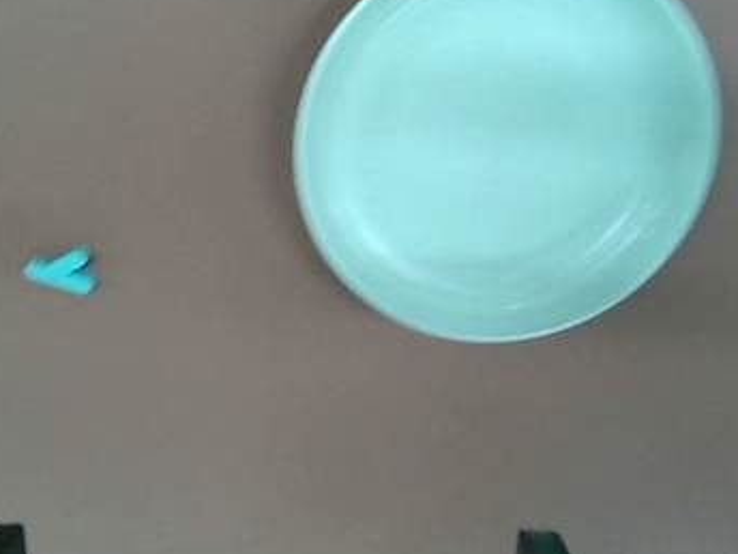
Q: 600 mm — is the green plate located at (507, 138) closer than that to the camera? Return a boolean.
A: True
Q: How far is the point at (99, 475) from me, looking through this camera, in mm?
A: ~491 mm.
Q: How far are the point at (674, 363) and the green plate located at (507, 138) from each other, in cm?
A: ~16.7 cm.
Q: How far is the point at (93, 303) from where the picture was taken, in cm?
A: ~44.4 cm.
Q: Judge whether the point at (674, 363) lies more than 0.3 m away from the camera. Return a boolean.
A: True
